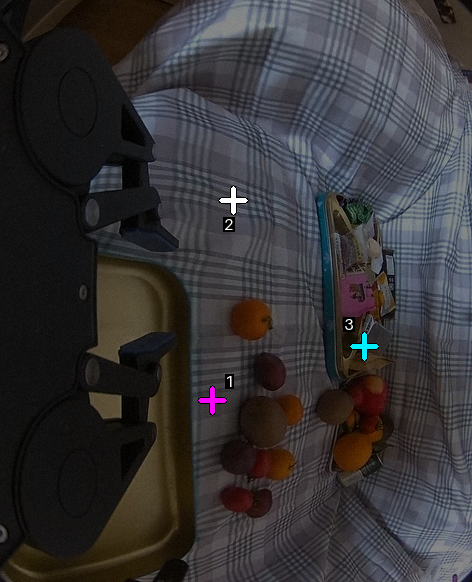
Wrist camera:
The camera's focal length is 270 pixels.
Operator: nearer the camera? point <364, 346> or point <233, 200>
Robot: point <233, 200>
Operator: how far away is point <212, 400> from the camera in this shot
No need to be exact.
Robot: 264 mm
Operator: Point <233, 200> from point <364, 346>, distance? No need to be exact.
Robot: 305 mm
